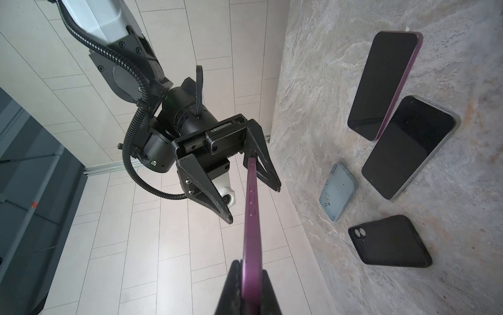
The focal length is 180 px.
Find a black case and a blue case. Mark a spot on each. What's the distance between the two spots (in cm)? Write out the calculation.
Black case: at (390, 245), depth ≈ 31.5 cm
Blue case: at (341, 186), depth ≈ 42.0 cm
Offset across the image ≈ 9.3 cm
Depth offset = 42.0 - 31.5 = 10.5 cm
Total distance = √(offset across the image² + depth offset²) = √(9.3² + 10.5²) = 14.0 cm
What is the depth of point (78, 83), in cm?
59.2
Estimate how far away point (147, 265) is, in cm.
65.1
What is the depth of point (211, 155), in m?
0.23
